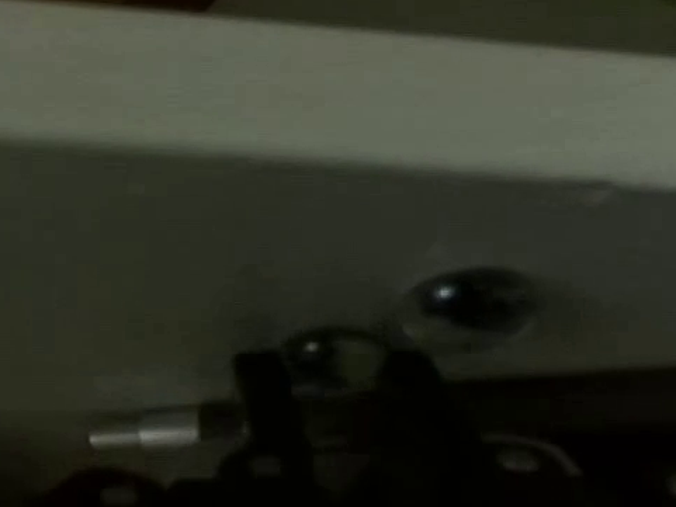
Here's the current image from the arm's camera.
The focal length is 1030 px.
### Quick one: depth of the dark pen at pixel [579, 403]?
About 19.3 centimetres.

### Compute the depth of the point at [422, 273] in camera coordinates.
About 15.2 centimetres.

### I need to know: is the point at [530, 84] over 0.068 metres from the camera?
Yep.

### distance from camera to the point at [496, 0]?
About 51.6 centimetres.

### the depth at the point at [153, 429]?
About 19.4 centimetres.

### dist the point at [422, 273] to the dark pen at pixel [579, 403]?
About 5.6 centimetres.

